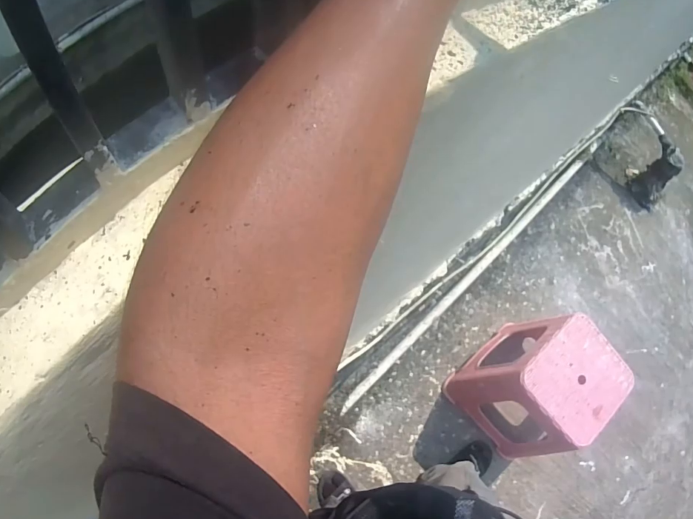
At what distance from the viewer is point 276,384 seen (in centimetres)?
14.1

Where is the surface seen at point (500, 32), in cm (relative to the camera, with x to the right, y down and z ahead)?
(12.6, -20.4, 35.2)

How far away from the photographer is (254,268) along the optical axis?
138 millimetres

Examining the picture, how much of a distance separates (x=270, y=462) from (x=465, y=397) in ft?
4.31

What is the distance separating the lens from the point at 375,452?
1373mm

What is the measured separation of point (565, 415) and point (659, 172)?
1.31 metres

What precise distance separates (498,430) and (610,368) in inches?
19.25

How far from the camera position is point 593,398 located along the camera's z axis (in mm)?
1025

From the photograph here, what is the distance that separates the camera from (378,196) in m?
0.17

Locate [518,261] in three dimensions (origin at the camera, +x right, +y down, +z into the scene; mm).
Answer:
(649, 6, 1646)

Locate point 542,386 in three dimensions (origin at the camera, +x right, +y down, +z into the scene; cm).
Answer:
(47.1, 31.4, 101.2)

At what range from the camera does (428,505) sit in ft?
1.50

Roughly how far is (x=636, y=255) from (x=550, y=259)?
0.45m

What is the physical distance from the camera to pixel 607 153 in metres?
1.86

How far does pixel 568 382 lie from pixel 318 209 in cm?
110.3

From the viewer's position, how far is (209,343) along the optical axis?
131 millimetres

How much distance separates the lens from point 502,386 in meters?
1.10

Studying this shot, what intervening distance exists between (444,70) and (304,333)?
0.26 metres
